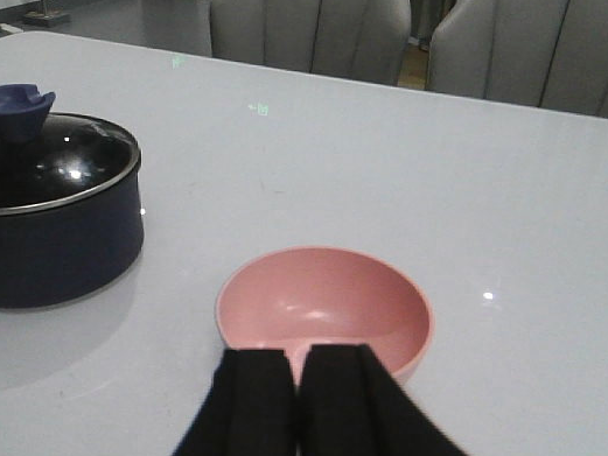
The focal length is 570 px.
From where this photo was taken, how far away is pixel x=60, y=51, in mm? 984 mm
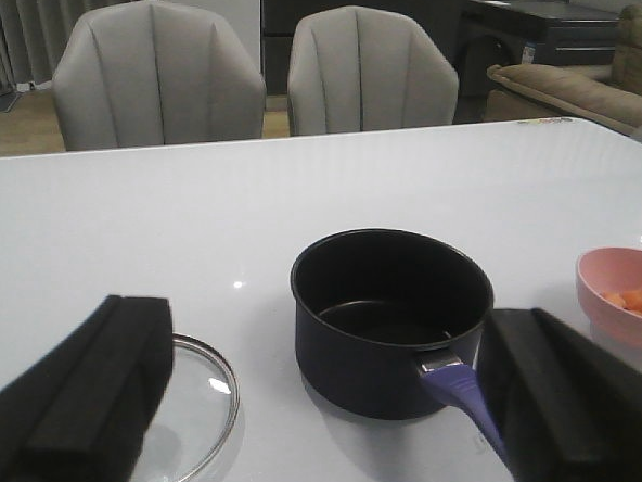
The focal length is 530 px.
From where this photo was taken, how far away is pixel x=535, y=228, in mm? 722 mm
